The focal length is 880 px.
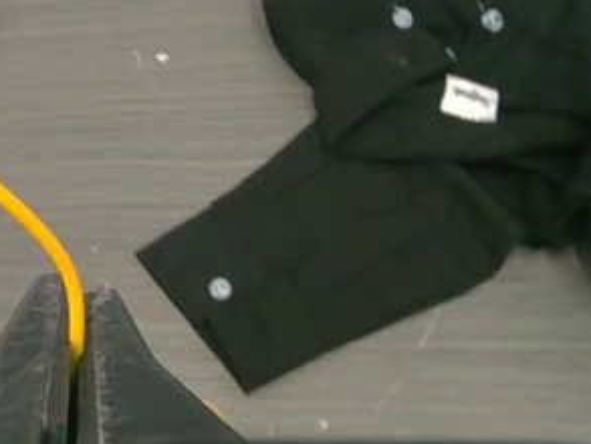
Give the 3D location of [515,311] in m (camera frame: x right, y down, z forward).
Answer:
(0.112, 0.047, 0.500)

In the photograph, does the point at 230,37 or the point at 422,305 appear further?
the point at 230,37

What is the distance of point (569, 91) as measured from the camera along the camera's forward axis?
0.533m

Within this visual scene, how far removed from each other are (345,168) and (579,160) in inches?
4.92

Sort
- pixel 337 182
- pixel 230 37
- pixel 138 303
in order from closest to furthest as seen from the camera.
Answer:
pixel 138 303, pixel 337 182, pixel 230 37

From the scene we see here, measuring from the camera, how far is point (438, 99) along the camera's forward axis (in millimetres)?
551

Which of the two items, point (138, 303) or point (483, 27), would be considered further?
point (483, 27)

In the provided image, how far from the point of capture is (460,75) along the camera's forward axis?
0.563 meters

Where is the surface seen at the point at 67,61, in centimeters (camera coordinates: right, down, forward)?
(-16.1, -11.4, 60.1)

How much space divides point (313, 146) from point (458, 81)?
0.093m

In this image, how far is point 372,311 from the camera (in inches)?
19.25

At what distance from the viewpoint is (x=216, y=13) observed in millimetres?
633

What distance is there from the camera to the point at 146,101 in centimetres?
58.0

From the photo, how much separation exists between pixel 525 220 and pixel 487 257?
0.101 ft

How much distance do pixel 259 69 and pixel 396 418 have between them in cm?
25.5

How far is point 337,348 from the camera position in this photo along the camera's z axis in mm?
481

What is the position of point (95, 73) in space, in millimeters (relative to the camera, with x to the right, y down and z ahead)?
(-138, -104, 594)

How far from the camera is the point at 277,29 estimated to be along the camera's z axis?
0.592m

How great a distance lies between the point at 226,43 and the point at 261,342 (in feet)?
0.785

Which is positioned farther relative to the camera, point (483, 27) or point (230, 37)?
point (230, 37)

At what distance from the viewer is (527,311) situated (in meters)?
0.500

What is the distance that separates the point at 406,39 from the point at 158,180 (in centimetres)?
17.7

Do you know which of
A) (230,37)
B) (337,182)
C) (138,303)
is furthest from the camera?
(230,37)
